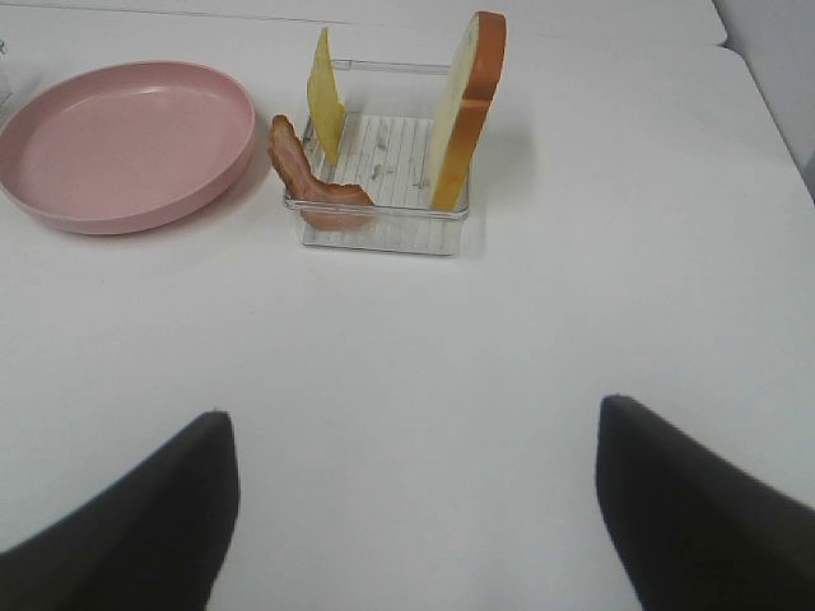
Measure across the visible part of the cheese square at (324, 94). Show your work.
Real span ≈ 9.6 cm
Edges: (317, 42), (335, 163)
Span in pixels = √((335 − 317)² + (163 − 42)²) = 122 px
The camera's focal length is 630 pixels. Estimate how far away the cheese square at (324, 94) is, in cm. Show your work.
Depth = focal length × real span ÷ span in pixels = 630 × 9.6 ÷ 122 = 49.6 cm
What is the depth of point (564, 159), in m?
0.553
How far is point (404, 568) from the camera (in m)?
0.333
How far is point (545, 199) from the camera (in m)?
0.519
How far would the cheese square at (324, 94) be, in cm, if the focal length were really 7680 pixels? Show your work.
Depth = focal length × real span ÷ span in pixels = 7680 × 9.6 ÷ 122 = 604.3 cm
